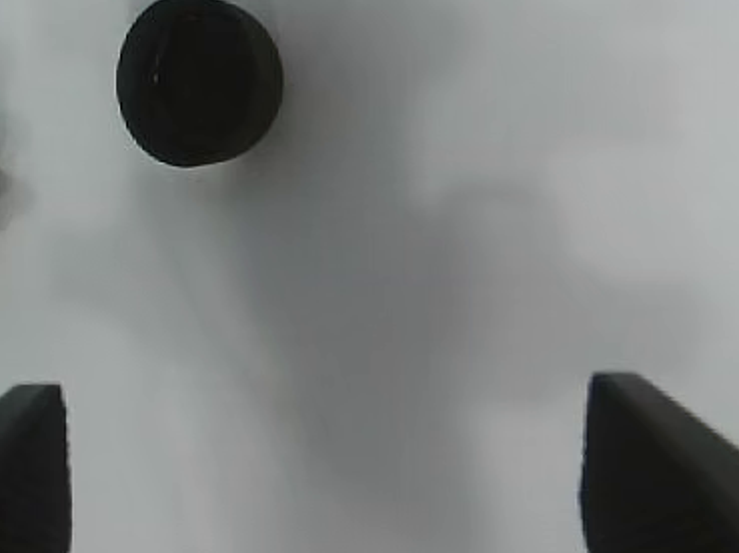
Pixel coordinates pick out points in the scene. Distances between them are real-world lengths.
spatial distance the spot at <159, 405> to the spot at <115, 241> = 5.7 cm
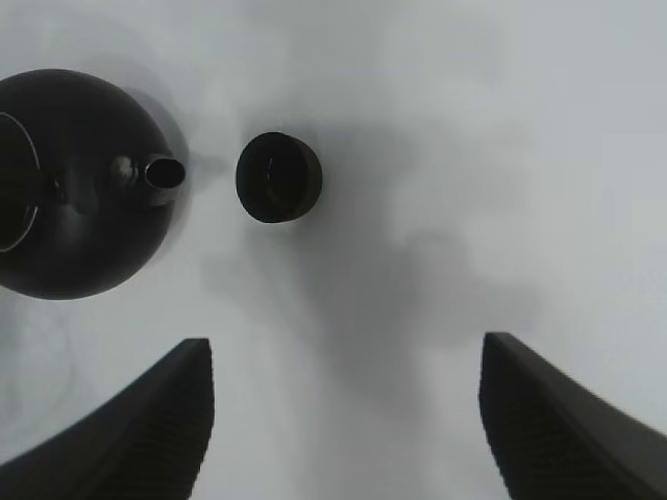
spatial distance the spot at <427, 347> to the round bowl at pixel <278, 177> = 12.7 cm
